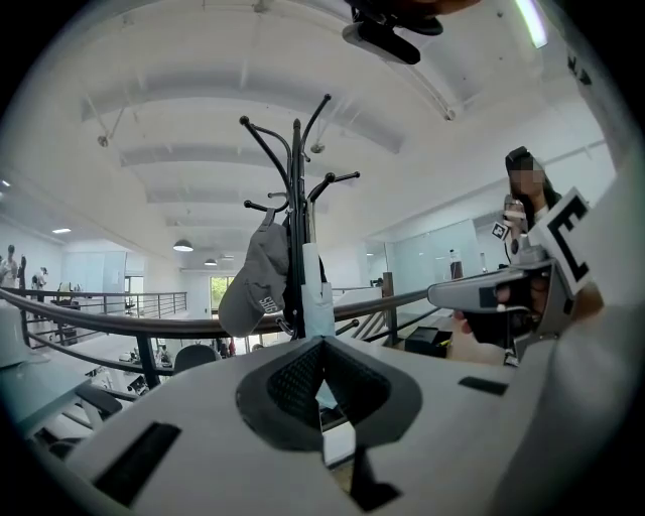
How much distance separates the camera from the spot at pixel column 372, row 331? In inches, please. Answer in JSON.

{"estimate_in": 106.7}

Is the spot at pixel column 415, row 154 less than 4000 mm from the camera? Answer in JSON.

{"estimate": true}

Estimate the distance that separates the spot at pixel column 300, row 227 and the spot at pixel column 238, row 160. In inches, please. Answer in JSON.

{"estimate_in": 140.1}

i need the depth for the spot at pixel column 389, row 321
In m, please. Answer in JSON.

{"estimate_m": 1.055}

